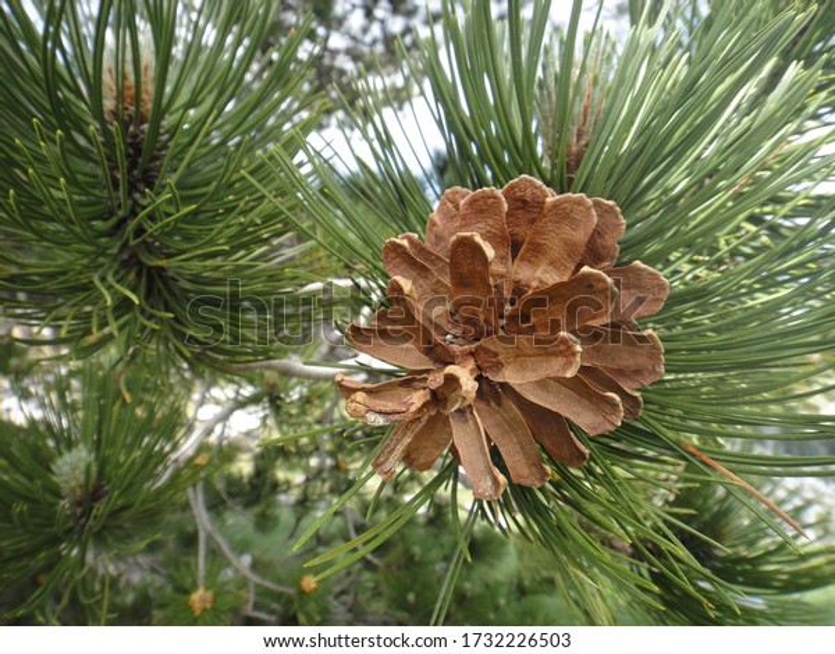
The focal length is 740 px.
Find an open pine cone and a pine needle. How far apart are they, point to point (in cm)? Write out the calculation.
Open pine cone: pixel (507, 334), depth ≈ 14.5 cm
Pine needle: pixel (746, 487), depth ≈ 14.3 cm
Offset in the image plane ≈ 5.5 cm
Depth offset = 14.5 − 14.3 = 0.2 cm
Straight-line distance = √(offset in the image plane² + depth offset²) = √(5.5² + 0.2²) = 5.5 cm
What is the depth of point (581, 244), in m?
0.142
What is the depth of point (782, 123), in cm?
14.5
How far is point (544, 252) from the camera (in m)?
0.146
